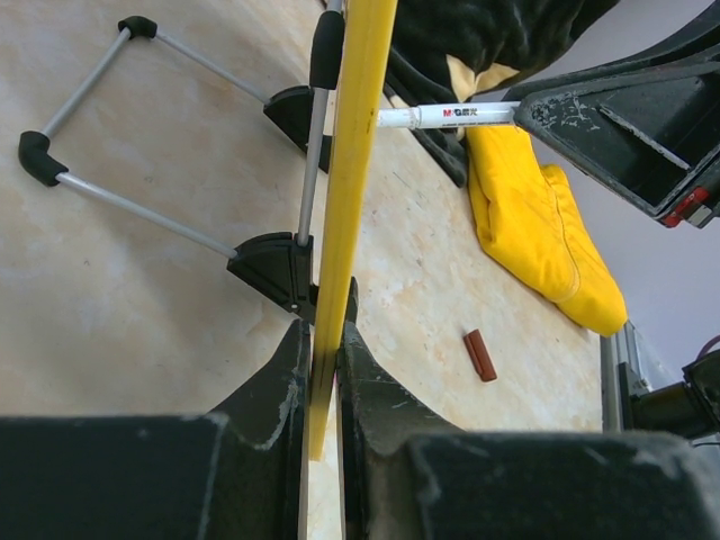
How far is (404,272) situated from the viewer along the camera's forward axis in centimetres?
38.3

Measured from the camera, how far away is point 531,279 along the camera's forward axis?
1.850ft

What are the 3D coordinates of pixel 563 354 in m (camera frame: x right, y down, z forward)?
(0.223, 0.094, 0.551)

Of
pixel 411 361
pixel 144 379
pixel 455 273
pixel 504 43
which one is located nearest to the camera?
pixel 144 379

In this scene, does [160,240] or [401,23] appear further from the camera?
[401,23]

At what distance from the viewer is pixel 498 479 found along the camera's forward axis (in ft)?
0.125

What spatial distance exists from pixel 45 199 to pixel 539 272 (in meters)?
0.496

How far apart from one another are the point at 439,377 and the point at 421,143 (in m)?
0.322

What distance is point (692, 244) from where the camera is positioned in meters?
0.798

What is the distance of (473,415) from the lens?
349 millimetres

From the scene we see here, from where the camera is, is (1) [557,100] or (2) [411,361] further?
(2) [411,361]

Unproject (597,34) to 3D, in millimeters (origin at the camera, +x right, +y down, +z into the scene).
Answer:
(347, -346, 733)

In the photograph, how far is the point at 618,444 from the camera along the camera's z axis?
0.040 metres

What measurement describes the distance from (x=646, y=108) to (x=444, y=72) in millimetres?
399

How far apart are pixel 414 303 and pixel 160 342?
0.697ft

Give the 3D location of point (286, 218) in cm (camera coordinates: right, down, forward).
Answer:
(-4.7, -3.2, 30.7)

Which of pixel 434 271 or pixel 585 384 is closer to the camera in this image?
pixel 434 271

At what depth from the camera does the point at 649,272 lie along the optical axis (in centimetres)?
83.7

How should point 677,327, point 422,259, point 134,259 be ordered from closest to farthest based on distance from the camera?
point 134,259, point 422,259, point 677,327

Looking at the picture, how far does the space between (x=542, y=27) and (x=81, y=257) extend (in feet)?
1.955

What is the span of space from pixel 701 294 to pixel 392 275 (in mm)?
694

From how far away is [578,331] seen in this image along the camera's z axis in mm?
638

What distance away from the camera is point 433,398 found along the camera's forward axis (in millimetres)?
323
